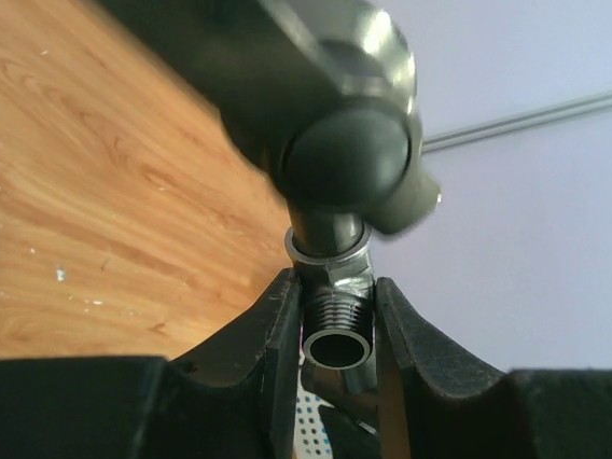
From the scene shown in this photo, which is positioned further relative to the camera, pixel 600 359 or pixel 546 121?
pixel 546 121

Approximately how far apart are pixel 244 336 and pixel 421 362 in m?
0.035

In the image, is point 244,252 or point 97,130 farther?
point 244,252

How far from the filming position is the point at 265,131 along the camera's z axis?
0.274ft

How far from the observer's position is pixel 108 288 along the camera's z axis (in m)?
0.425

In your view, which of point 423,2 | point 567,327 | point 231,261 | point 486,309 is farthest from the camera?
point 486,309

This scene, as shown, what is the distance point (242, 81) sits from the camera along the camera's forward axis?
0.256 feet

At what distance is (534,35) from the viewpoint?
786 millimetres

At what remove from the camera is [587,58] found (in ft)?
2.745

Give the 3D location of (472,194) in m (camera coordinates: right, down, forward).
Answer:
(0.362, -0.076, 0.986)

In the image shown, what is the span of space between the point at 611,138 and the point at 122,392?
109.1cm

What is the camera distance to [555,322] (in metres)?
0.820

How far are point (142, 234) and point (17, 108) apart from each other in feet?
0.503

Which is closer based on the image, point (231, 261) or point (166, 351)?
point (166, 351)

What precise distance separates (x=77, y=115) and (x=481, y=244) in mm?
771

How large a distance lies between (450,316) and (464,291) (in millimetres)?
58

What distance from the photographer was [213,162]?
0.620m

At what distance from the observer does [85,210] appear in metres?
0.419

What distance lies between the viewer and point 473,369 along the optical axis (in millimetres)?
76

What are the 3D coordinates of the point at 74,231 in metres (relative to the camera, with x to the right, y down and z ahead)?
(-0.194, 0.001, 0.406)

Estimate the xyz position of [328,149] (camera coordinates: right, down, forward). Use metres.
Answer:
(0.004, -0.015, 0.085)

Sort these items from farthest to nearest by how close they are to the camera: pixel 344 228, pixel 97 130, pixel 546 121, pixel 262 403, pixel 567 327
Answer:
1. pixel 546 121
2. pixel 567 327
3. pixel 97 130
4. pixel 344 228
5. pixel 262 403

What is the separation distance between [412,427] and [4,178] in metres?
0.386
